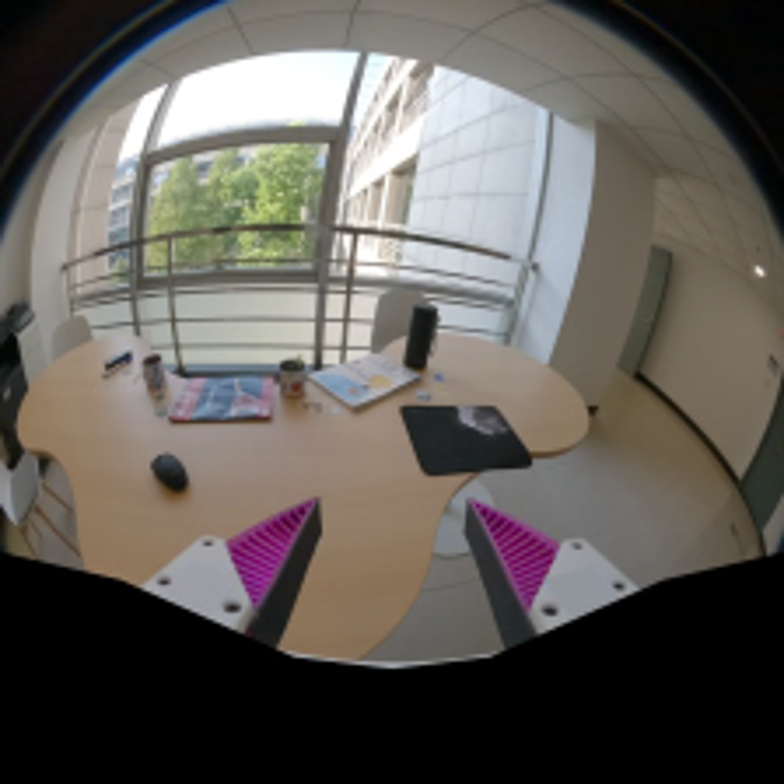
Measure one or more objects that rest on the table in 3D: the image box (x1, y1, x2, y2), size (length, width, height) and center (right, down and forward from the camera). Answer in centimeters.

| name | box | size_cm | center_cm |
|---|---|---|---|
| black computer mouse | [150, 452, 189, 490] | [10.2, 4.6, 3.6] | [-43.0, 16.0, 45.7] |

